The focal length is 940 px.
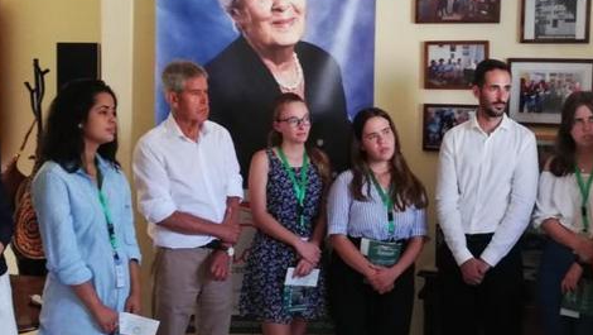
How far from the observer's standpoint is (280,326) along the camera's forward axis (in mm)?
3889

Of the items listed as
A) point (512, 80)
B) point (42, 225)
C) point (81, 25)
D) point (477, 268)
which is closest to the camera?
point (42, 225)

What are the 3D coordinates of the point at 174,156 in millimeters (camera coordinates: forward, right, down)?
(3707, -476, -43)

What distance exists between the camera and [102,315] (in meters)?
3.13

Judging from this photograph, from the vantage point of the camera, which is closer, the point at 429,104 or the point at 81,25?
the point at 429,104

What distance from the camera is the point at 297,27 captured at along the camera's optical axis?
181 inches

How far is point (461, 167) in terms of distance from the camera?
3.89m

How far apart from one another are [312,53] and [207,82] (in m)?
0.68

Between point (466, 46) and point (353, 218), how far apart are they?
1185 millimetres

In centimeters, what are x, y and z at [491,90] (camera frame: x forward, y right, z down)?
(380, 79, -31)

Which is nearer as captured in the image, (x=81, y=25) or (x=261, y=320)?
(x=261, y=320)

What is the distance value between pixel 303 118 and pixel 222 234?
0.59 metres

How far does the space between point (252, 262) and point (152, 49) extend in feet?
4.50

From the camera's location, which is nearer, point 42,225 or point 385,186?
point 42,225

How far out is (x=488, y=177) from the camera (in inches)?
151

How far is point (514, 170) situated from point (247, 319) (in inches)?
60.2

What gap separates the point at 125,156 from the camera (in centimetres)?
481

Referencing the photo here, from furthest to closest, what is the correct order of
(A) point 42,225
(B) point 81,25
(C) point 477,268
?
(B) point 81,25, (C) point 477,268, (A) point 42,225

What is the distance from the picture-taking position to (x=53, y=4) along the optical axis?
603 centimetres

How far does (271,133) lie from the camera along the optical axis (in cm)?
401

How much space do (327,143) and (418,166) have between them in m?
0.46

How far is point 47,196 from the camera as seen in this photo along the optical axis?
3.08 m

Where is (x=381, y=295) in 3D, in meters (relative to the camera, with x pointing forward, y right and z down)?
(3.82, 0.35, 0.52)
